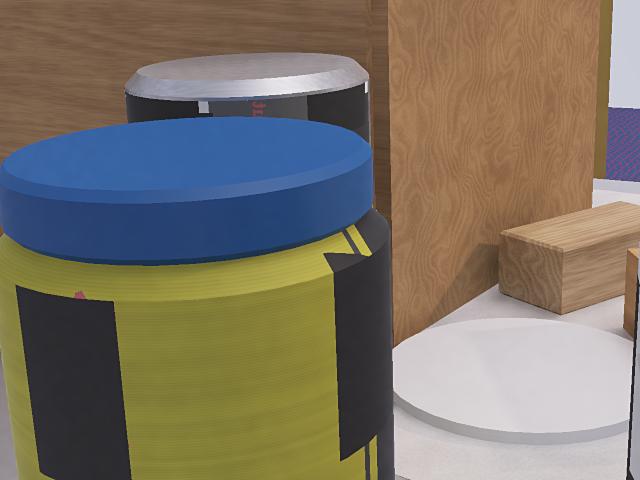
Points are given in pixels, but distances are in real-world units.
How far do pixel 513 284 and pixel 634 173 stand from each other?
333.9 cm

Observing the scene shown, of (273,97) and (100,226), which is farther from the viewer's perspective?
(273,97)

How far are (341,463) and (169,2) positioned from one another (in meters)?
0.235

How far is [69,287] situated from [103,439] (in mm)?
31

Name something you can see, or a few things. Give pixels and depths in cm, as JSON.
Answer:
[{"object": "coaster", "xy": [516, 380], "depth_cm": 33.6}, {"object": "block", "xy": [569, 258], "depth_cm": 39.5}]

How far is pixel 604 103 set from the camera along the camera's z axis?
2.994 meters

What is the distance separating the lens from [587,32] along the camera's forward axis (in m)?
0.481

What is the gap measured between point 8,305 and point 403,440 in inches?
5.58

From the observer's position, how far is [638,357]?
0.143m

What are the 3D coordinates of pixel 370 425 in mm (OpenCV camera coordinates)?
(11, 40, 222)

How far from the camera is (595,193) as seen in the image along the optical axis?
0.581 meters

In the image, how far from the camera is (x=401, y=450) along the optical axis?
0.992 feet

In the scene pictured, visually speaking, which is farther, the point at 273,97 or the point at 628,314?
the point at 628,314

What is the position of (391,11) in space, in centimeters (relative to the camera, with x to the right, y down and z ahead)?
(2.4, -7.7, 34.3)

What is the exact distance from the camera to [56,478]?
211mm

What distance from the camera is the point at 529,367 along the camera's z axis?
346 mm

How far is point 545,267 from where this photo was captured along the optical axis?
0.402 meters

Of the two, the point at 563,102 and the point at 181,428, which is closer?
the point at 181,428
